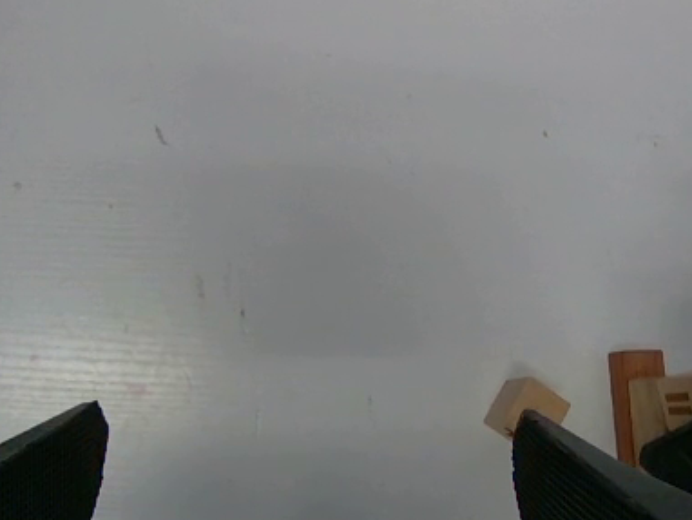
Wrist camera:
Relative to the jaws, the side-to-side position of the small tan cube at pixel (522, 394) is 10.9 centimeters right.
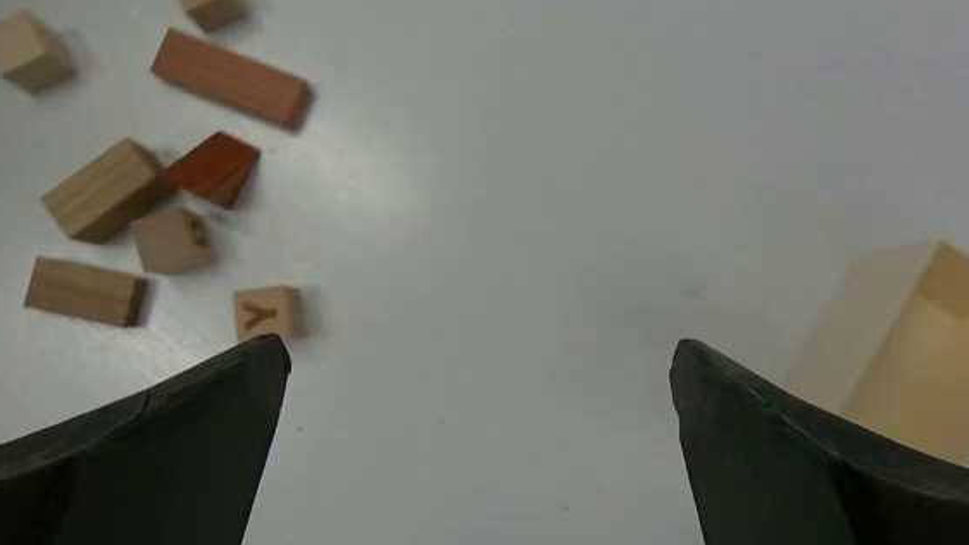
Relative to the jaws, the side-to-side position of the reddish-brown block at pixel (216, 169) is 16.1 centimeters left.
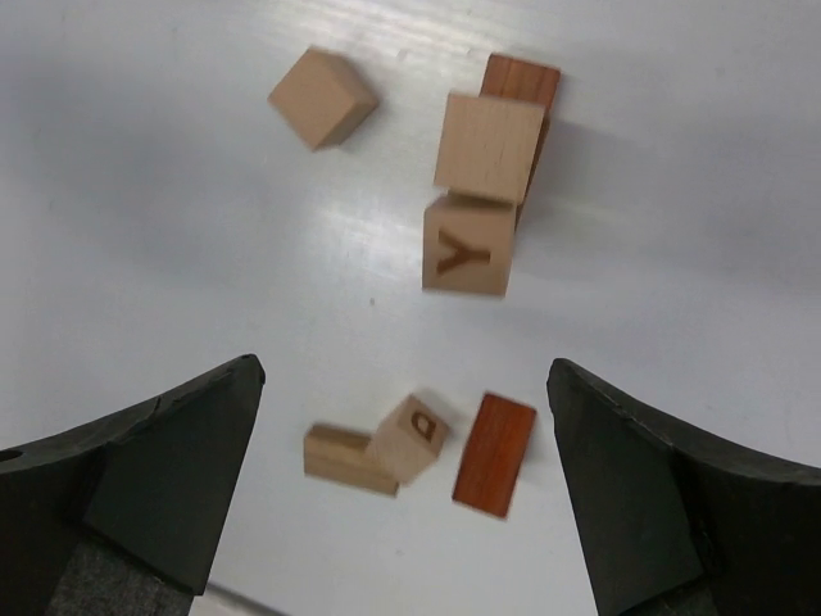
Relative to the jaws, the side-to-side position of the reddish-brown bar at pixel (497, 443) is 4.5 centimeters right.
